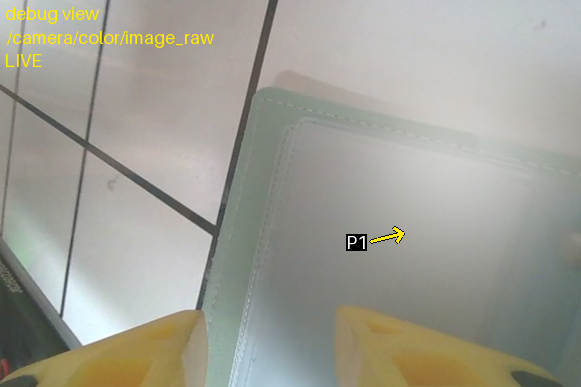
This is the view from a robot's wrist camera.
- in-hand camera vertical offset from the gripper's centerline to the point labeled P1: Up by 1.4 cm
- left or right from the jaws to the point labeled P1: Right
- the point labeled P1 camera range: 10.1 cm
